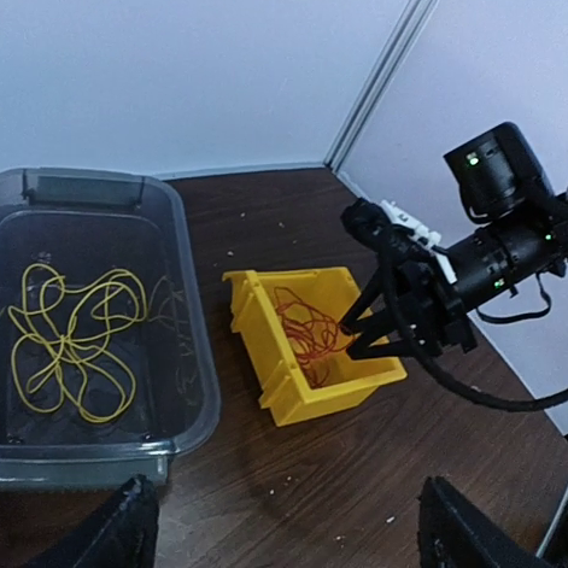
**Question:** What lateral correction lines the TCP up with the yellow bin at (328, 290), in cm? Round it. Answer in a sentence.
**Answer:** The left/right gap between the gripper fingers and the yellow bin at (328, 290) measures 5 cm right.

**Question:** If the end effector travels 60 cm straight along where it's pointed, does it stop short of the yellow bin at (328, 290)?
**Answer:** nope

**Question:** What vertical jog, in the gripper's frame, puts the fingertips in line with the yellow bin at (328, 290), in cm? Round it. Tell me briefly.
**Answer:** It's 10 cm down in the gripper's frame.

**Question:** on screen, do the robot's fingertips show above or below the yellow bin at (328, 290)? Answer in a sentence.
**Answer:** The robot's fingertips appear below the yellow bin at (328, 290) in the shot.

